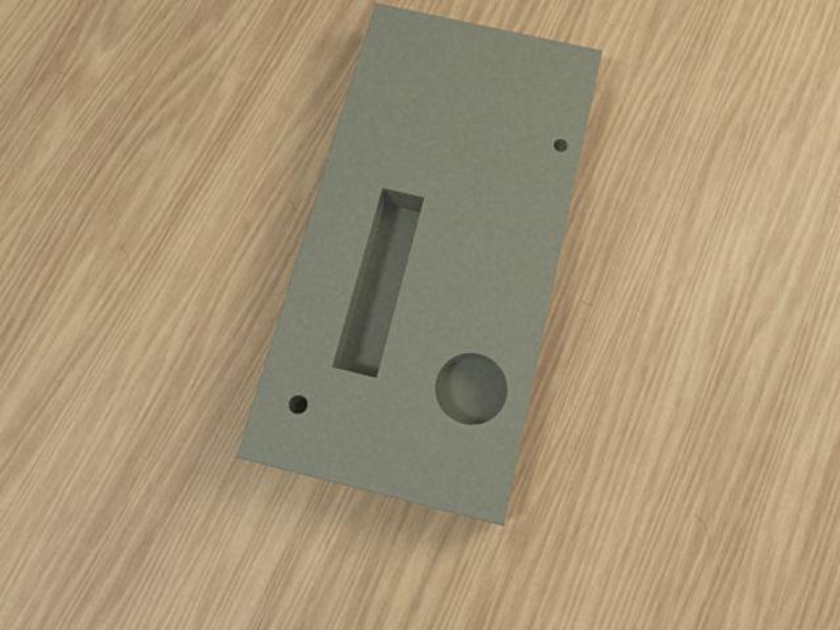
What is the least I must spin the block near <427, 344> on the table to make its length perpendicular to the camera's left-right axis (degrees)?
15

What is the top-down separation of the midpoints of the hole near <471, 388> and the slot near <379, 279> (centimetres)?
6

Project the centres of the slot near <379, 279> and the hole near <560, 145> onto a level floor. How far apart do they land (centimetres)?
9

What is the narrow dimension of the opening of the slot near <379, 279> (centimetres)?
2

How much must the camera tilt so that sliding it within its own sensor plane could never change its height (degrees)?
14

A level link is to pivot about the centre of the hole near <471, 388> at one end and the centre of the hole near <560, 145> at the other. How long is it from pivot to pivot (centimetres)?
11

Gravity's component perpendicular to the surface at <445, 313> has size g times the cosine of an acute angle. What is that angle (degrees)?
0

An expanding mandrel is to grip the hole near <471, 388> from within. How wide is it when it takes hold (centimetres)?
3

